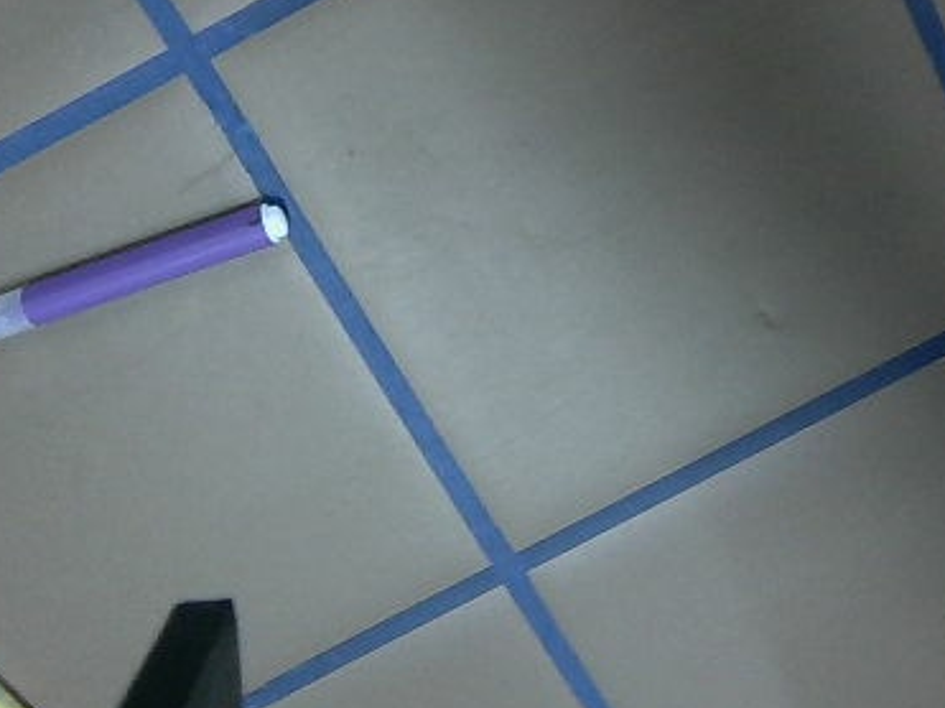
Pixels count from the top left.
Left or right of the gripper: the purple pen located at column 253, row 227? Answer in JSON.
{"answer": "left"}
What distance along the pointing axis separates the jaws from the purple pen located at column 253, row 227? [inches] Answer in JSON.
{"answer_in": 10.3}
